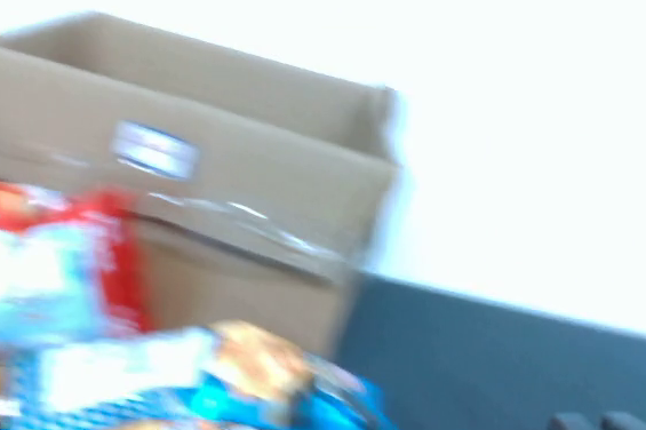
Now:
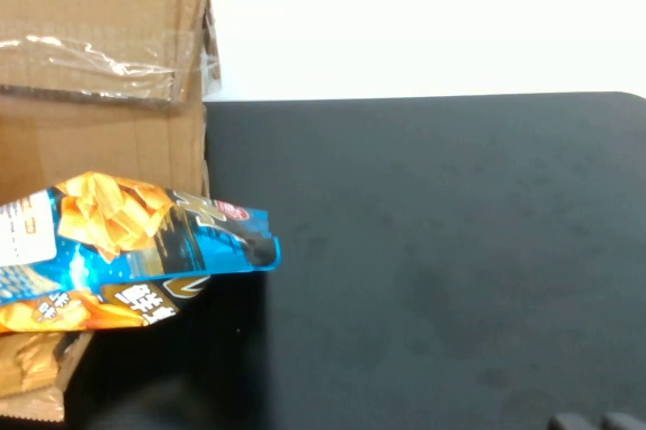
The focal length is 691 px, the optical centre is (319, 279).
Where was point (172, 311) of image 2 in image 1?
out of view
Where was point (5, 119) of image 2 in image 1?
[186, 258]
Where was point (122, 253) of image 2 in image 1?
[257, 400]
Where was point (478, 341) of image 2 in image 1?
out of view
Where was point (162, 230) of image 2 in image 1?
[298, 391]
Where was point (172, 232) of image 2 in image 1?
[305, 395]
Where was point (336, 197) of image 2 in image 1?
[441, 387]
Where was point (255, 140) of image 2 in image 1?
[377, 314]
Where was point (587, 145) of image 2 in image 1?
out of view
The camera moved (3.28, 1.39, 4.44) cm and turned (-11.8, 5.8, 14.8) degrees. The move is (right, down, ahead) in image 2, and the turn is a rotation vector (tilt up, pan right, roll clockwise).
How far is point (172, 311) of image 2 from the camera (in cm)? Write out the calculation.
Same point in image 1: out of view, so can't triangulate
Estimated depth ≈ 38.6 cm
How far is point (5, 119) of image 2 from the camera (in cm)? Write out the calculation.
Same point in image 1: (186, 258)
Lens distortion: small
With the camera's turn undone = (186, 258) rotated by (11.8, -5.8, -14.8) degrees = (88, 158)
Shift in x = 88 - 5 = 83 px
Pixels from centre = 88 - 319 = -231 px
Depth = (focal length × move right - pixels from centre × move ahead) / shift = (691 × 3.28 - (-231) × 4.44) / 83 = (2266.48 - (-1025.64)) / 83 = 3292.12 / 83 = 39.7 cm
